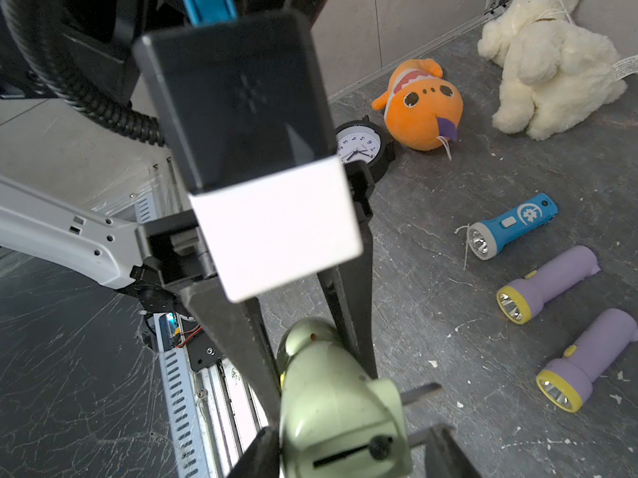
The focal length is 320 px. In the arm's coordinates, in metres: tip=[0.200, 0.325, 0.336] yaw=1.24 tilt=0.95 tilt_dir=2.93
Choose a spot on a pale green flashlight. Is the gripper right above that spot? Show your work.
Pale green flashlight: at (341, 417)
Where the gripper would land: (358, 440)
Gap right in the picture ≈ -0.004 m
Gap up in the picture ≈ 0.006 m
Picture right, in the arm's axes = (cos(yaw), sin(yaw)) = (cos(1.24), sin(1.24)) = (0.325, 0.946)
Picture up, in the arm's axes = (-sin(yaw), cos(yaw)) = (-0.946, 0.325)
Move = gap right * picture right + gap up * picture up = -0.004 * (0.325, 0.946) + 0.006 * (-0.946, 0.325) = (-0.007, -0.002) m
Goal = tip + move = (0.200, 0.325) + (-0.007, -0.002) = (0.193, 0.323) m
Length of the move = sqrt((-0.007)^2 + (-0.002)^2) = 0.007 m
Lined up (within 0.02 m)? 0.007 < 0.02, so yes
